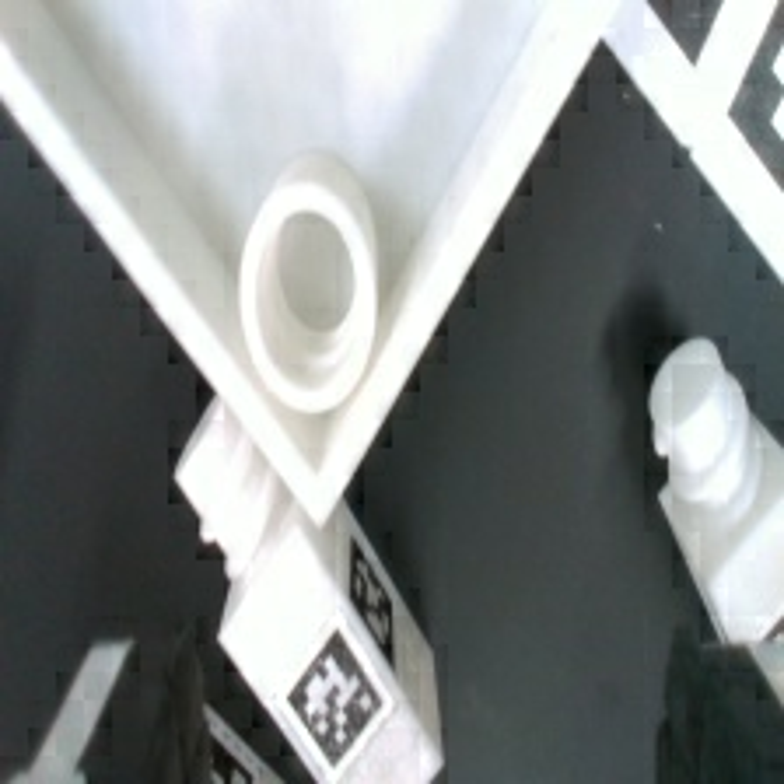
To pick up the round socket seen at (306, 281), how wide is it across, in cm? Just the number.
3.3
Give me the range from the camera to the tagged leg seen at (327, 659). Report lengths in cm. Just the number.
16.4
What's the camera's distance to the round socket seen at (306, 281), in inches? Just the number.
6.4
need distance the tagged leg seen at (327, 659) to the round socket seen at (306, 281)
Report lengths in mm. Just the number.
63
